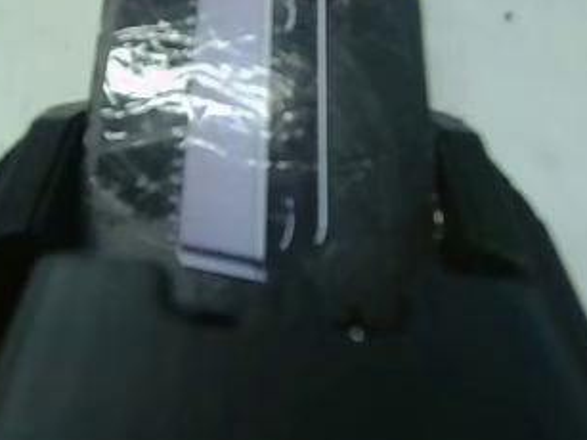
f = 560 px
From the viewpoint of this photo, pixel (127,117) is 0.093 m away.
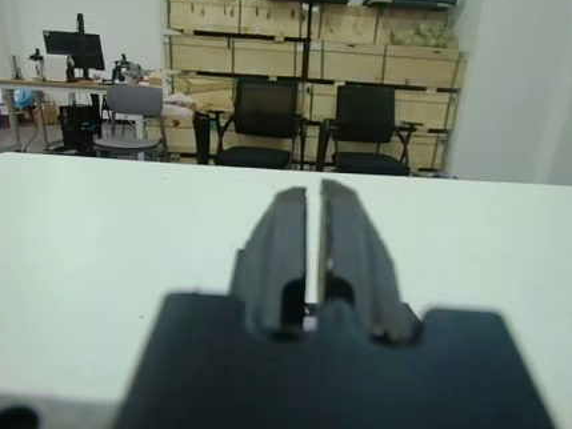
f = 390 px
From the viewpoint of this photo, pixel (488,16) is 2.275 m away.
